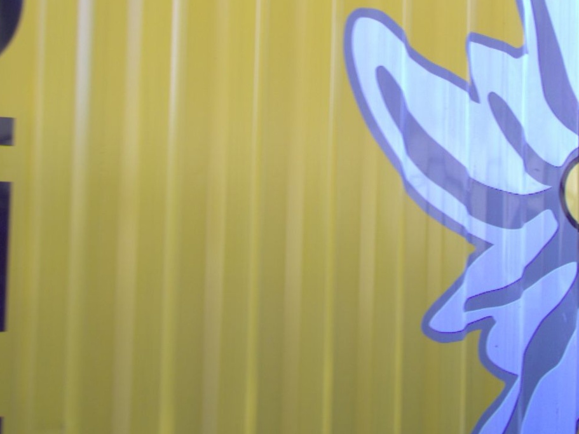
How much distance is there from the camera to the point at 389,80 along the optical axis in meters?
1.66

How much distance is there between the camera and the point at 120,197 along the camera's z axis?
55.7 inches

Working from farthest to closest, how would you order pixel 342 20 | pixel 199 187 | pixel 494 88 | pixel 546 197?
1. pixel 546 197
2. pixel 494 88
3. pixel 342 20
4. pixel 199 187

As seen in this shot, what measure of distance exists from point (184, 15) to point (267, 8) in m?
0.25

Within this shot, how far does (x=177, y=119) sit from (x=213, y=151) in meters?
0.23

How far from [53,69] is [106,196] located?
14.3 inches

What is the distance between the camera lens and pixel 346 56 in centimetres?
180

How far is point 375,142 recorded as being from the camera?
72.3 inches

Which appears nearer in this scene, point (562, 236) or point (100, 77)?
point (100, 77)

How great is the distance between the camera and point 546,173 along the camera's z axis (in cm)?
206

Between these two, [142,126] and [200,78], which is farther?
[200,78]

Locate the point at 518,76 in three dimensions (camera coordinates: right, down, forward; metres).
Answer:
(0.74, -0.43, 1.96)

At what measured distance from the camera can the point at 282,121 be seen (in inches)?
60.5

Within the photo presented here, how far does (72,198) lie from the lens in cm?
136

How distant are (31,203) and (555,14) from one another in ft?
5.51

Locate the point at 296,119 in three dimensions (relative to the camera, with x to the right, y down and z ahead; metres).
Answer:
(0.02, -0.27, 1.76)

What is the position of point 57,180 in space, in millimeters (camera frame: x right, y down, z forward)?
(-492, -78, 1352)

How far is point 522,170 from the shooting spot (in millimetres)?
2015

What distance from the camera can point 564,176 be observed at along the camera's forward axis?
202cm

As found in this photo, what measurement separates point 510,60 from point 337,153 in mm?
692

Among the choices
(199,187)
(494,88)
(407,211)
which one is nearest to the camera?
(199,187)

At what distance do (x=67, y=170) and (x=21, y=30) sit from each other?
0.30 meters

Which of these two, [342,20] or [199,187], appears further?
[342,20]
